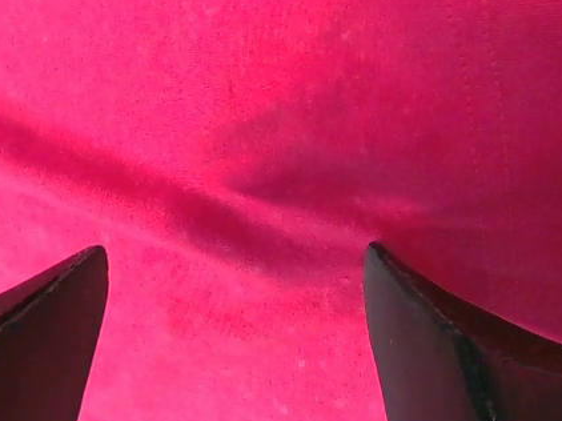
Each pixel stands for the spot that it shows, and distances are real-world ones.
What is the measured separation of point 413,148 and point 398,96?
1.3 cm

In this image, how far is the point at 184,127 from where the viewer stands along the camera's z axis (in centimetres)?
15.2

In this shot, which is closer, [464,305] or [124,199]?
[464,305]

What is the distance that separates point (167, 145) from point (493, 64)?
0.305 feet

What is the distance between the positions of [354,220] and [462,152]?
1.41 inches

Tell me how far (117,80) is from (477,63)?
0.10m

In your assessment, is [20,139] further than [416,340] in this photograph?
Yes

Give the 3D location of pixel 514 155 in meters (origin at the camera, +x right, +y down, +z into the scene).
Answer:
(0.052, -0.012, 0.119)

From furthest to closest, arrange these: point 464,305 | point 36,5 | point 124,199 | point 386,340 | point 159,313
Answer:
point 159,313
point 124,199
point 36,5
point 386,340
point 464,305

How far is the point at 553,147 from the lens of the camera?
11.6cm

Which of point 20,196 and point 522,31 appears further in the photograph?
point 20,196

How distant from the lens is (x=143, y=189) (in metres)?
0.17

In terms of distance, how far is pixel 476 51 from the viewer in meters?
0.11

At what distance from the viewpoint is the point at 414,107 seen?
12.1 centimetres

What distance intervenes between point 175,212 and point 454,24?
0.10 meters

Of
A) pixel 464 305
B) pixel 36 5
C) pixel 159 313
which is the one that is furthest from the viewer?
pixel 159 313

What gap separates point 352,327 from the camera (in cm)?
16.6

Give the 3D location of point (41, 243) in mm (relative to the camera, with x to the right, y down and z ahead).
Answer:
(-102, 14, 217)

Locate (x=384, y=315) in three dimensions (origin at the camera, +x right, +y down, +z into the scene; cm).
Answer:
(2.4, 2.5, 12.7)

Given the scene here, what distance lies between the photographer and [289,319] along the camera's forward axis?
0.569ft

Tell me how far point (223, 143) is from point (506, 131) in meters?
0.07

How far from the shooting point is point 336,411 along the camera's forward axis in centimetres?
18.8

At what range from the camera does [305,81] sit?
13.0 centimetres
